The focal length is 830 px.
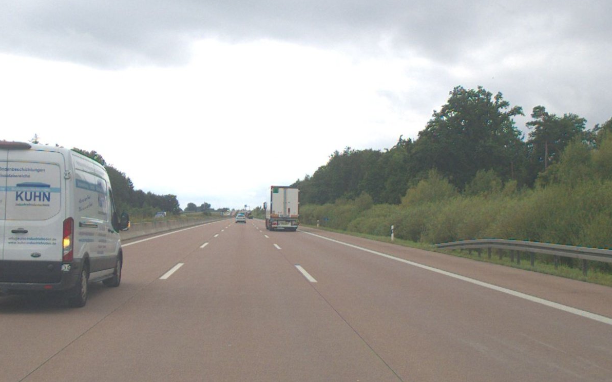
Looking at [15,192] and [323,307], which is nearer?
[15,192]

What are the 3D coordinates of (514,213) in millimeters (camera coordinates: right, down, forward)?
(9095, 945, 36754)

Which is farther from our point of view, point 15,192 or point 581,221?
point 581,221

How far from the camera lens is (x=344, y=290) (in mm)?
17012

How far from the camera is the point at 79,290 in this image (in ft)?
42.3

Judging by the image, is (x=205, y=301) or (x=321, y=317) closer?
(x=321, y=317)

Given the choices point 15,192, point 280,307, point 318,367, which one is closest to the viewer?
point 318,367

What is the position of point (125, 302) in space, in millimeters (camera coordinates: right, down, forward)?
(-3108, 1828, 14045)

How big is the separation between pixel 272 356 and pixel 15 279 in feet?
11.0

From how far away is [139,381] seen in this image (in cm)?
749

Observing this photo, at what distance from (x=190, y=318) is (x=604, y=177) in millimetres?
29085

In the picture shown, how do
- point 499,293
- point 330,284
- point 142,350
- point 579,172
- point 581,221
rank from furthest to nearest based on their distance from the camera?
point 579,172
point 581,221
point 330,284
point 499,293
point 142,350

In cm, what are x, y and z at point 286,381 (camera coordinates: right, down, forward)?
(-18, 168, 764)

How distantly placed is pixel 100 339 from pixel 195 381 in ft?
9.38

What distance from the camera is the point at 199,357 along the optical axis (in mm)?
8872

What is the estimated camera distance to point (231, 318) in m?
12.2

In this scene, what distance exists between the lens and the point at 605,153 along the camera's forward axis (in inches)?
1445

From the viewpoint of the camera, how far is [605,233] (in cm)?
2726

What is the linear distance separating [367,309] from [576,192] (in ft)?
76.3

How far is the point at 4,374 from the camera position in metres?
7.74

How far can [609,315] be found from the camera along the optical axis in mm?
13426

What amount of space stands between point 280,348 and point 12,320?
436cm

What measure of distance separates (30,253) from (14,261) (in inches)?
8.3
